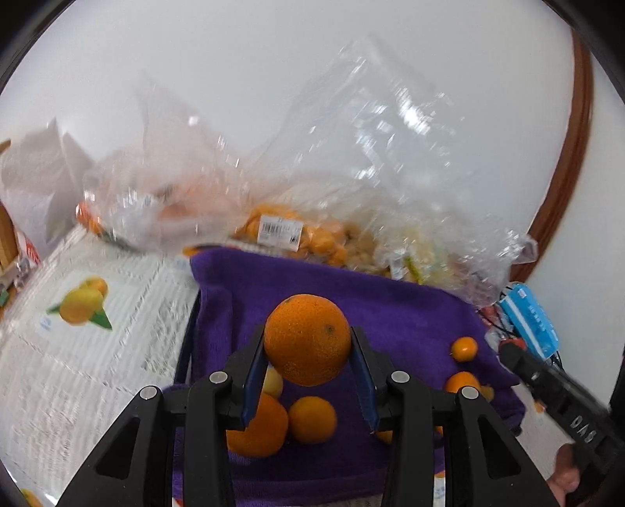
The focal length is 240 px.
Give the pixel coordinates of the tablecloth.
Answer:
[78, 312]

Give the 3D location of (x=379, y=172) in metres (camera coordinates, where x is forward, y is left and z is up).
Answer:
(0.238, -0.077, 0.107)

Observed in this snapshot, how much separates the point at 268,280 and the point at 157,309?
0.114m

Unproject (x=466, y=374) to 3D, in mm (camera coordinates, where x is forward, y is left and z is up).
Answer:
(189, -160, -105)

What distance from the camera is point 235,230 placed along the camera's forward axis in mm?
191

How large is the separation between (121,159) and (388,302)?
13.60 inches

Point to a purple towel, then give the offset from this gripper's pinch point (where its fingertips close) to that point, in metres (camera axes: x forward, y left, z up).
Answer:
(410, 312), offset (0.155, -0.131, -0.019)

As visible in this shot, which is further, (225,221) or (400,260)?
(400,260)

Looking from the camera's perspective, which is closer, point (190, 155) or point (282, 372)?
point (282, 372)

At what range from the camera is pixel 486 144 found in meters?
0.314

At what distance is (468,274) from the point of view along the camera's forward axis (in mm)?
282

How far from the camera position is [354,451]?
0.459ft

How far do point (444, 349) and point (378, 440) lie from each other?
0.155 m

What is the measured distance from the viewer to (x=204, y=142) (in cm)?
16.3

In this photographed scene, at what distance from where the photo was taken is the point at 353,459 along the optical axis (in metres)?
0.134

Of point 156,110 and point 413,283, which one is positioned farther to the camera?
point 413,283

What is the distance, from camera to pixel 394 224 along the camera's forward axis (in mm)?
274

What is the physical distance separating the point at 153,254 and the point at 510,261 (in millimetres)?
376

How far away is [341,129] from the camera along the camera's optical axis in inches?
7.64
